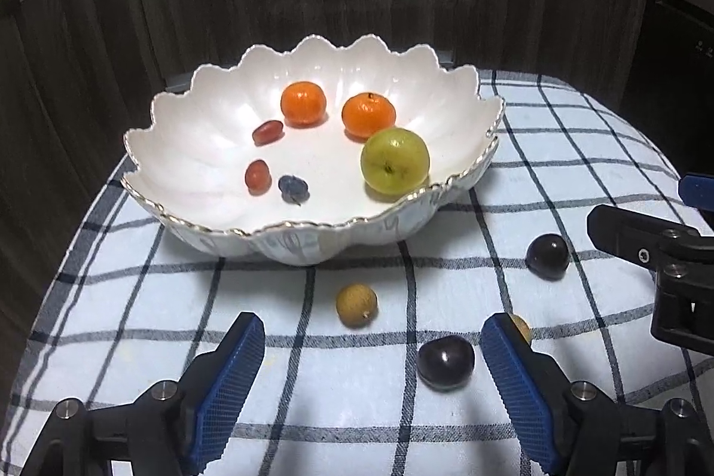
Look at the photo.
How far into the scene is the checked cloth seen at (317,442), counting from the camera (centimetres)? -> Maybe 15.1 cm.
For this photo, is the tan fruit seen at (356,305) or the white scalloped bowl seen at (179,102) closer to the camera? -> The tan fruit, I think.
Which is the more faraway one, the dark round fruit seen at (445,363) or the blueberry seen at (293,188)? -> The blueberry, it's more distant.
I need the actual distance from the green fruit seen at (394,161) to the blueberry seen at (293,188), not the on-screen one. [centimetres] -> It's about 7.4 cm.
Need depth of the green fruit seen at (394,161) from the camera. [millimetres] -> Somewhere near 238 mm.
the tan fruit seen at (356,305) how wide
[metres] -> 0.023 m, roughly.
